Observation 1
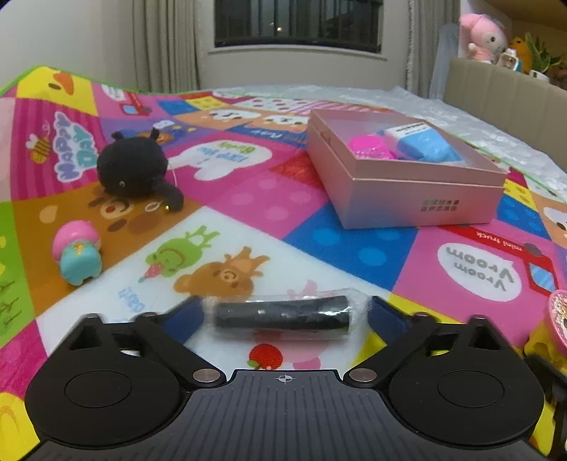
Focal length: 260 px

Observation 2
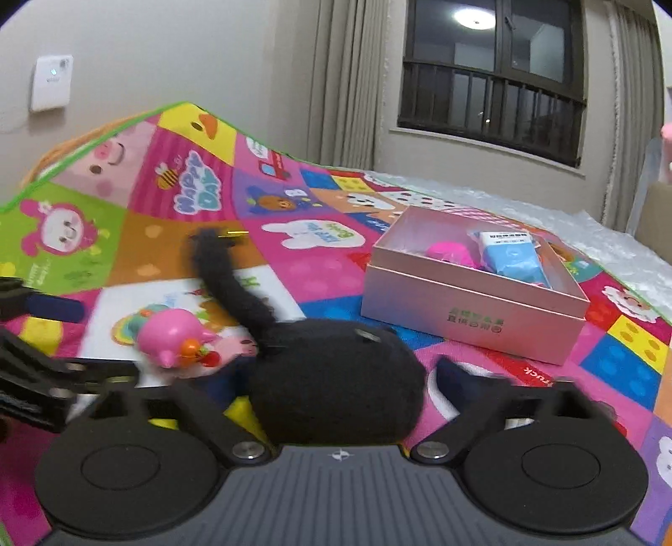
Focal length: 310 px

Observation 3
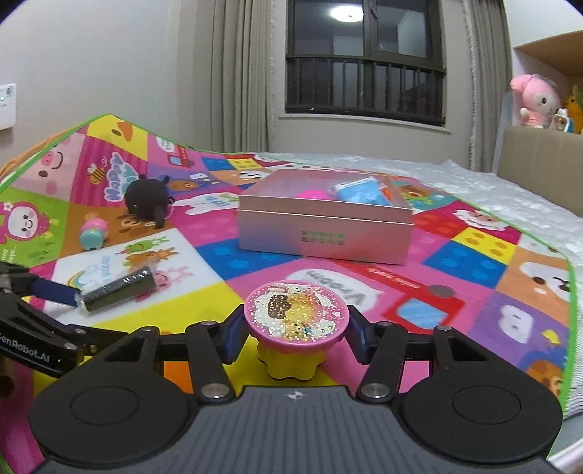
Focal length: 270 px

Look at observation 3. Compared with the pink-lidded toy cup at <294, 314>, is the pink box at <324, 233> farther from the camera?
yes
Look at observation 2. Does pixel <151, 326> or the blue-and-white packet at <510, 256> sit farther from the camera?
the blue-and-white packet at <510, 256>
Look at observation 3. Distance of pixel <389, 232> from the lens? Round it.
28 cm
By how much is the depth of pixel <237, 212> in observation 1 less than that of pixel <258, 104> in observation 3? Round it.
171 cm
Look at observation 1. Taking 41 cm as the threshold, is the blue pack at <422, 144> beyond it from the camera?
no
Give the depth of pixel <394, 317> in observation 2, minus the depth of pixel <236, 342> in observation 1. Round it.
13 cm
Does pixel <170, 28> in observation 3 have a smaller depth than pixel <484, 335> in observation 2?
no
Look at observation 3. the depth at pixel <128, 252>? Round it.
32 cm
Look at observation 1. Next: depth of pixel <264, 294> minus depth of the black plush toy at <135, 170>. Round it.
-8 cm
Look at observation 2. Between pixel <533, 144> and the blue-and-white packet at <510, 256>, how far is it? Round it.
213 cm
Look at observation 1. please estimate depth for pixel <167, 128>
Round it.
50 cm
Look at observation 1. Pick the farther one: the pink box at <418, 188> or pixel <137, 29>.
pixel <137, 29>
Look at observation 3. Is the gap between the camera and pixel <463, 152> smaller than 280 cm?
yes
